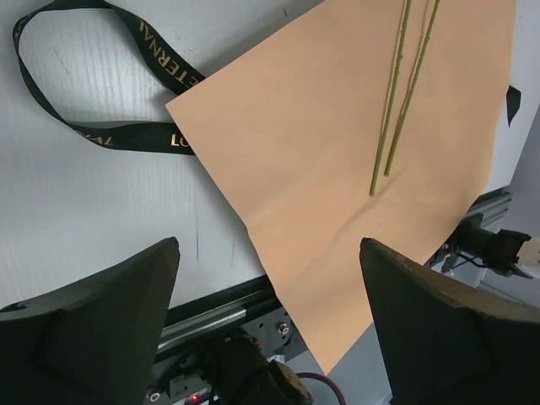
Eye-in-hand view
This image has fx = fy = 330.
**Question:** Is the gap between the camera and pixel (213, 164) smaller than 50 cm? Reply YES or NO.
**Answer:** YES

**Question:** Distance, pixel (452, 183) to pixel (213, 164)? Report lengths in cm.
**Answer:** approx 51.1 cm

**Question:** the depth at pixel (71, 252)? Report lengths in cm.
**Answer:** Close to 24.8 cm.

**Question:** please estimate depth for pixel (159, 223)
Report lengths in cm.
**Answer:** That's 28.4 cm.

